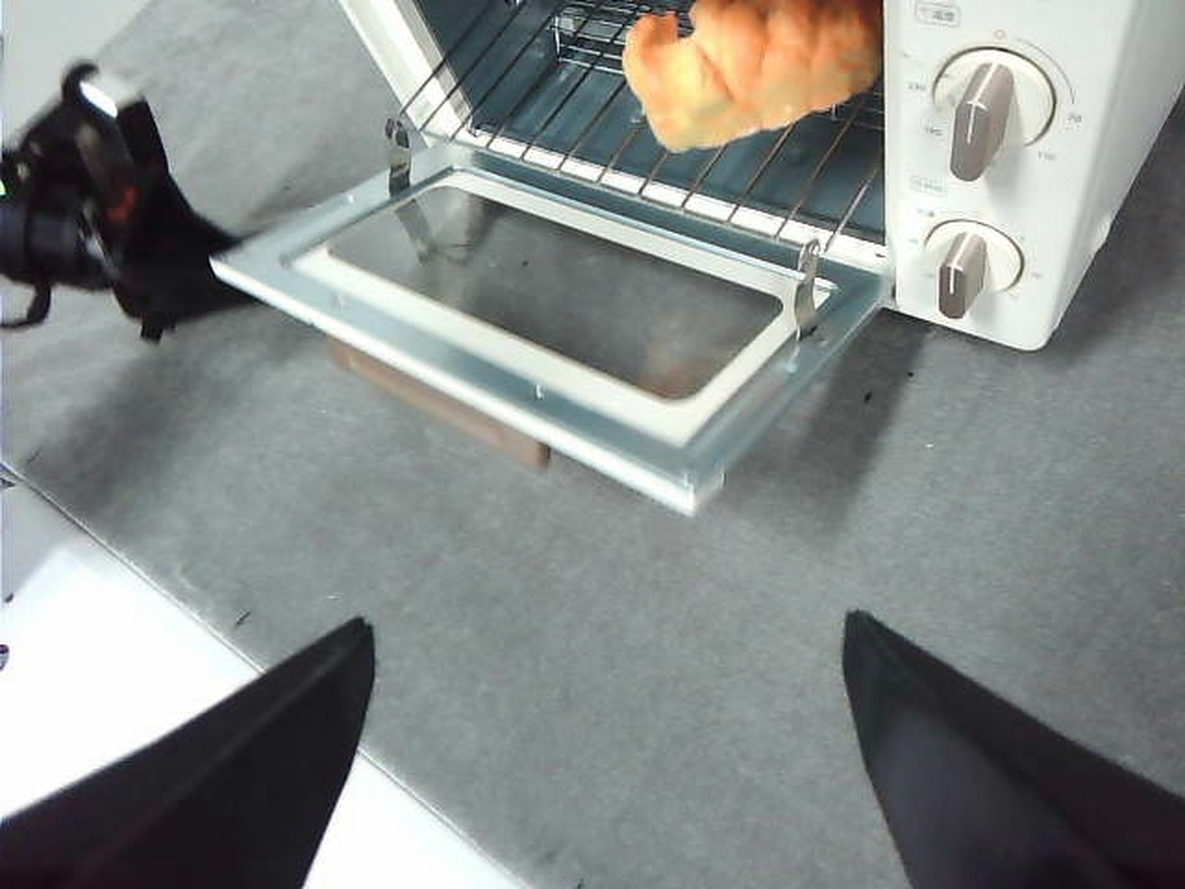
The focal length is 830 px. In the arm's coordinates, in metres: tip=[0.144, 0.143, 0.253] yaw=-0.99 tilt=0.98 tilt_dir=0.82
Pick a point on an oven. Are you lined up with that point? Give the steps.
Oven: pixel (1074, 206)
Where the gripper would land if lowered straight down: (811, 846)
Offset right in the image ~ 0.122 m
Offset up in the image ~ 0.177 m
Image right, in the arm's axes = (cos(yaw), sin(yaw)) = (cos(-0.99), sin(-0.99)) = (0.549, -0.836)
Image up, in the arm's axes = (-sin(yaw), cos(yaw)) = (0.836, 0.549)
Move = offset right * image right + offset up * image up = 0.122 * (0.549, -0.836) + 0.177 * (0.836, 0.549) = (0.215, -0.005) m
Goal = tip + move = (0.144, 0.143) + (0.215, -0.005) = (0.359, 0.138) m
Distance to move = sqrt(0.215**2 + (-0.005)**2) = 0.215 m
Lined up (within 0.02 m)? 0.215 >= 0.02, so no
